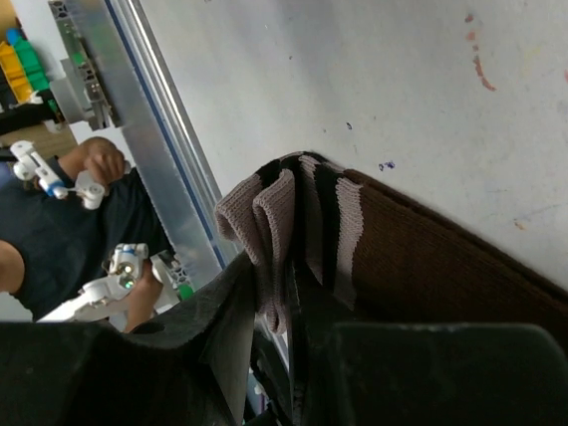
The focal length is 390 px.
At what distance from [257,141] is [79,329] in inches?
5.69

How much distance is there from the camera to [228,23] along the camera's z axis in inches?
5.86

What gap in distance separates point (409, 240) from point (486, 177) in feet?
0.083

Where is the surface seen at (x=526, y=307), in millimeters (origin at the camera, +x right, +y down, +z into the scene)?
(47, 18, 75)

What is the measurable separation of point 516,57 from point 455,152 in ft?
0.073

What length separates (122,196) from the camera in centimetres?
112.9

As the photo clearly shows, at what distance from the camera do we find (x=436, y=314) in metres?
0.094

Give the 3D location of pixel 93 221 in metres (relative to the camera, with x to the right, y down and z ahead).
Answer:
(-0.535, 0.024, 1.094)

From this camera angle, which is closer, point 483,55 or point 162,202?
point 483,55

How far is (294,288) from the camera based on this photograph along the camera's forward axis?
0.336 ft

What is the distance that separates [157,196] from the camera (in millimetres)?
625

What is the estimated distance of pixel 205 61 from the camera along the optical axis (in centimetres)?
18.8

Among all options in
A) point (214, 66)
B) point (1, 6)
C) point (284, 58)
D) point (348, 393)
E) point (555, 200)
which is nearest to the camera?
point (348, 393)

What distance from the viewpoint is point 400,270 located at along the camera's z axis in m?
0.100

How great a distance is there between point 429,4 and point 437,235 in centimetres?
4.7

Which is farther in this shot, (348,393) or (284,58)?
(284,58)

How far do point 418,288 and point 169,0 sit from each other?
0.186 m

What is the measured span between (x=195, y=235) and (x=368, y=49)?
0.364 metres

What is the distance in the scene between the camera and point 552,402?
3.0 cm

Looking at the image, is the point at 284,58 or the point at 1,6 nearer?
the point at 284,58

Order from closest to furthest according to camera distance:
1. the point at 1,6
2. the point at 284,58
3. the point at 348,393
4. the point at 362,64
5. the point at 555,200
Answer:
the point at 348,393
the point at 555,200
the point at 362,64
the point at 284,58
the point at 1,6

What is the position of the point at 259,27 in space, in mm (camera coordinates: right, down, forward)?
(-8, -62, 129)

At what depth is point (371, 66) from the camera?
0.298 ft
